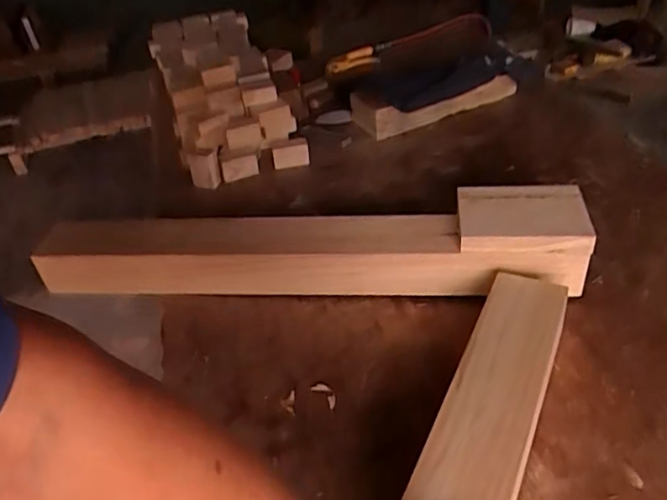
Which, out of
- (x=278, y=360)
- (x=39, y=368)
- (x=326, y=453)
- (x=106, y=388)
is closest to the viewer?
(x=39, y=368)

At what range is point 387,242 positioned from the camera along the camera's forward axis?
76.1cm

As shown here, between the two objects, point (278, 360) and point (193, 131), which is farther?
point (193, 131)

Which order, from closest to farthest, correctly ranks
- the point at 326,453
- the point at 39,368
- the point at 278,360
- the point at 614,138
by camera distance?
the point at 39,368 < the point at 326,453 < the point at 278,360 < the point at 614,138

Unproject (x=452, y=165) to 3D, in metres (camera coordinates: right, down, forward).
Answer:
(0.208, -0.148, 1.036)

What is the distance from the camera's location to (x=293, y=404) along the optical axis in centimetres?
67.4

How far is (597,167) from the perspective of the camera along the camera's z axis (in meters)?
0.97

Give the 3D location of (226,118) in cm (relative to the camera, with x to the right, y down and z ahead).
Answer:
(-20.4, -25.0, 112.9)

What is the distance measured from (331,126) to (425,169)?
23.8 cm

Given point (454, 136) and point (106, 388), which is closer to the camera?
point (106, 388)

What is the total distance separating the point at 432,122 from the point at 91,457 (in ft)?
3.32

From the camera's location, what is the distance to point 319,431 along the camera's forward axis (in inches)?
25.23

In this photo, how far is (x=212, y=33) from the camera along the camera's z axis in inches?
54.32

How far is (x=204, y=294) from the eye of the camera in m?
0.83

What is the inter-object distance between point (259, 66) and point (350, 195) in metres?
0.35

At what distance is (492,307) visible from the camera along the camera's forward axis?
0.66m

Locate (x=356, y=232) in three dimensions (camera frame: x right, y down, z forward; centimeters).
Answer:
(3.1, -2.3, 78.4)

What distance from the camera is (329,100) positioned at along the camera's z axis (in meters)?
1.24

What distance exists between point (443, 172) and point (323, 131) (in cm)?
26.4

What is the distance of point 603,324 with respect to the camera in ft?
2.36

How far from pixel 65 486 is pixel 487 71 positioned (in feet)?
3.62

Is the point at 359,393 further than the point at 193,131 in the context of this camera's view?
No

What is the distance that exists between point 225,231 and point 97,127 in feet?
7.06
